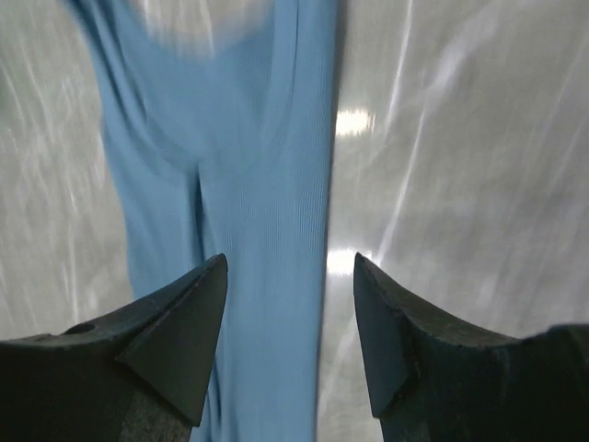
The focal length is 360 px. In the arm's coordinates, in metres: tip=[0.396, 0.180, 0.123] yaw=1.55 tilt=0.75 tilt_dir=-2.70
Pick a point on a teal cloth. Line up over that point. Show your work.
Teal cloth: at (217, 142)
Going straight down, the gripper lands at: (357, 214)
Error right in the picture ~ -0.109 m
Error up in the picture ~ 0.048 m
Picture right, in the arm's axes = (cos(yaw), sin(yaw)) = (cos(1.55), sin(1.55)) = (0.021, 1.000)
Picture up, in the arm's axes = (-sin(yaw), cos(yaw)) = (-1.000, 0.021)
Move = error right * picture right + error up * picture up = -0.109 * (0.021, 1.000) + 0.048 * (-1.000, 0.021) = (-0.050, -0.108) m
Goal = tip + move = (0.396, 0.180) + (-0.050, -0.108) = (0.346, 0.072) m
Length of the move = sqrt((-0.050)**2 + (-0.108)**2) = 0.119 m
Lined up already (within 0.02 m)? 0.119 >= 0.02, so no
